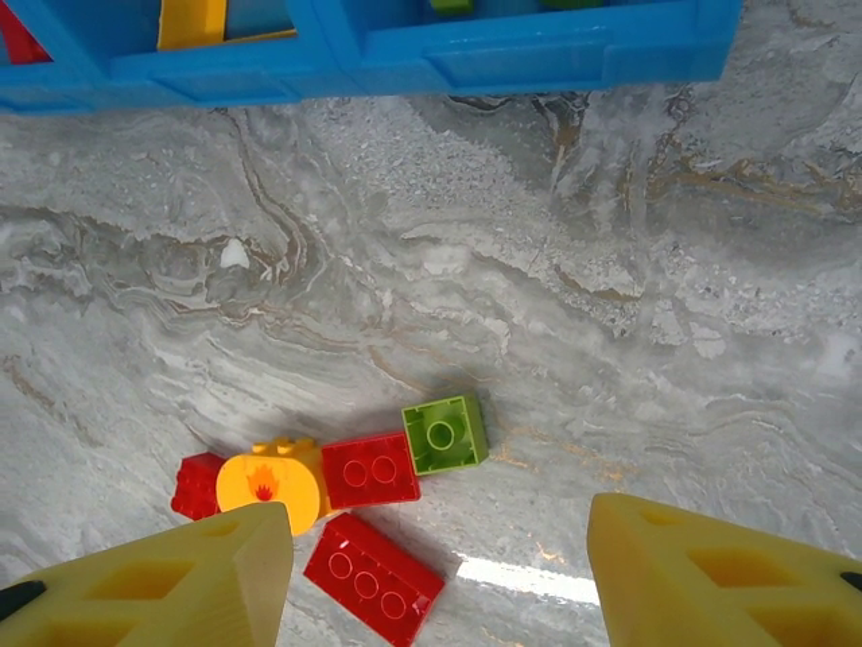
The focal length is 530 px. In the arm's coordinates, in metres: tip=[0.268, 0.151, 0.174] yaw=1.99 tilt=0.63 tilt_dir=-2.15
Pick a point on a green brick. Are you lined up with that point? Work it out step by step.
Green brick: at (445, 432)
Going straight down, the gripper lands at: (564, 423)
Error right in the picture ≈ -0.053 m
Error up in the picture ≈ -0.004 m
Picture right, in the arm's axes = (cos(yaw), sin(yaw)) = (cos(1.99), sin(1.99)) = (-0.407, 0.913)
Picture up, in the arm's axes = (-sin(yaw), cos(yaw)) = (-0.913, -0.407)
Move = error right × picture right + error up × picture up = -0.053 × (-0.407, 0.913) + (-0.004) × (-0.913, -0.407) = (0.025, -0.047) m
New position = tip + move = (0.268, 0.151) + (0.025, -0.047) = (0.293, 0.104) m
Length of the move = √(0.025² + (-0.047)²) = 0.053 m
Lined up (within 0.02 m)? 0.053 ≥ 0.02, so no
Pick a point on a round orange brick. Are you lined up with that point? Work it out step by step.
Round orange brick: at (272, 487)
Going straight down, the gripper lands at: (564, 423)
Error right in the picture ≈ -0.139 m
Error up in the picture ≈ -0.032 m
Picture right, in the arm's axes = (cos(yaw), sin(yaw)) = (cos(1.99), sin(1.99)) = (-0.407, 0.913)
Picture up, in the arm's axes = (-sin(yaw), cos(yaw)) = (-0.913, -0.407)
Move = error right × picture right + error up × picture up = -0.139 × (-0.407, 0.913) + (-0.032) × (-0.913, -0.407) = (0.086, -0.114) m
New position = tip + move = (0.268, 0.151) + (0.086, -0.114) = (0.354, 0.037) m
Length of the move = √(0.086² + (-0.114)²) = 0.143 m
Lined up (within 0.02 m)? 0.143 ≥ 0.02, so no
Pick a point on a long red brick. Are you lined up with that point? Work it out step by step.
Long red brick: at (373, 578)
Going straight down, the gripper lands at: (564, 423)
Error right in the picture ≈ -0.089 m
Error up in the picture ≈ -0.074 m
Picture right, in the arm's axes = (cos(yaw), sin(yaw)) = (cos(1.99), sin(1.99)) = (-0.407, 0.913)
Picture up, in the arm's axes = (-sin(yaw), cos(yaw)) = (-0.913, -0.407)
Move = error right × picture right + error up × picture up = -0.089 × (-0.407, 0.913) + (-0.074) × (-0.913, -0.407) = (0.104, -0.051) m
New position = tip + move = (0.268, 0.151) + (0.104, -0.051) = (0.372, 0.100) m
Length of the move = √(0.104² + (-0.051)²) = 0.116 m
Lined up (within 0.02 m)? 0.116 ≥ 0.02, so no
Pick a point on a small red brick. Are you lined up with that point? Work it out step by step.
Small red brick: at (197, 487)
Going straight down, the gripper lands at: (564, 423)
Error right in the picture ≈ -0.200 m
Error up in the picture ≈ -0.039 m
Picture right, in the arm's axes = (cos(yaw), sin(yaw)) = (cos(1.99), sin(1.99)) = (-0.407, 0.913)
Picture up, in the arm's axes = (-sin(yaw), cos(yaw)) = (-0.913, -0.407)
Move = error right × picture right + error up × picture up = -0.200 × (-0.407, 0.913) + (-0.039) × (-0.913, -0.407) = (0.117, -0.167) m
New position = tip + move = (0.268, 0.151) + (0.117, -0.167) = (0.385, -0.016) m
Length of the move = √(0.117² + (-0.167)²) = 0.204 m
Lined up (within 0.02 m)? 0.204 ≥ 0.02, so no
